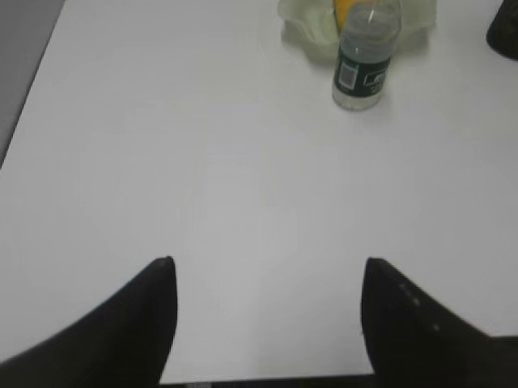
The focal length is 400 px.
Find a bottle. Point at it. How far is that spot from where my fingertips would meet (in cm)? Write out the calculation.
Where the fingertips would meet: pixel (268, 297), depth: about 12.0 cm
Bottle: pixel (371, 30), depth: about 38.7 cm
Ahead = object depth - fingertip depth = 38.7 - 12.0 = 26.7 cm
Right of the fingertips: about 10.5 cm
Down from the fingertips: about -18.0 cm
Straight-line distance = sqrt(ahead^2 + right^2 + down^2) = sqrt(26.7^2 + 10.5^2 + (-18.0)^2) = 33.9 cm
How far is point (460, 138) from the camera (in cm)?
44.8
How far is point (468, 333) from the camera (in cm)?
7.8
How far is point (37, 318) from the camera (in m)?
0.363
